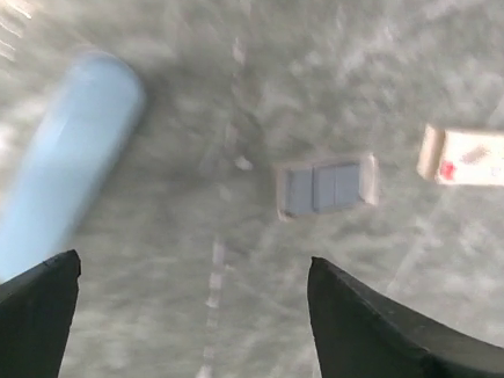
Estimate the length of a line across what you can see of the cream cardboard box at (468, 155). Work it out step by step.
Physical size ≈ 3.3 cm
Edge pixels: (466, 185), (471, 129)
Size in pixels = sqrt((471 - 466)^2 + (185 - 129)^2) = 56 px
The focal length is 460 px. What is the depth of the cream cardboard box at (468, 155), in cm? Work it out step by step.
Distance = focal length * physical size / size in pixels = 460 * 3.3 / 56 = 27.1 cm
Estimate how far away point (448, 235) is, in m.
0.304
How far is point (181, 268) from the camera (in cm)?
25.5
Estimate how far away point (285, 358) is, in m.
0.299
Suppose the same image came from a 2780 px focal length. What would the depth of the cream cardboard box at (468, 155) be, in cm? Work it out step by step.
Distance = focal length * physical size / size in pixels = 2780 * 3.3 / 56 = 163.8 cm
